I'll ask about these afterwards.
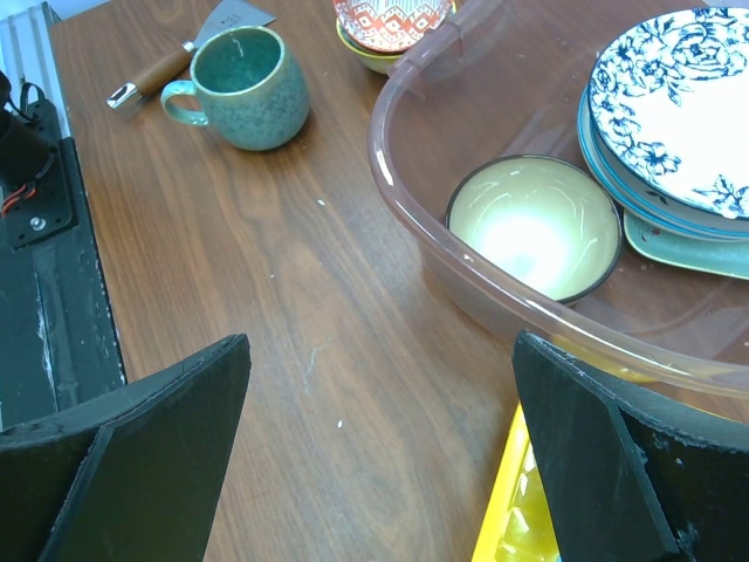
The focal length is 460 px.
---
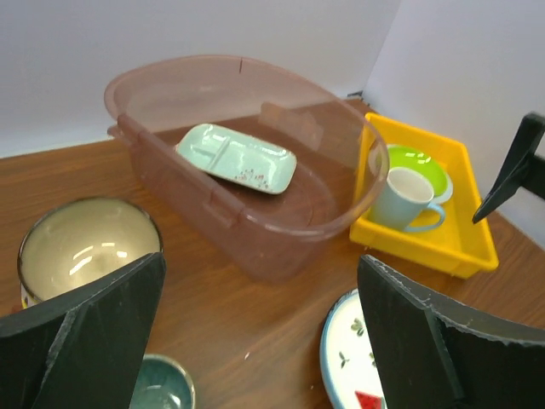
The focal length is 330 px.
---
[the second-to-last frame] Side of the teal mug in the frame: left.
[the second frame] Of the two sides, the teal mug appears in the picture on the right.
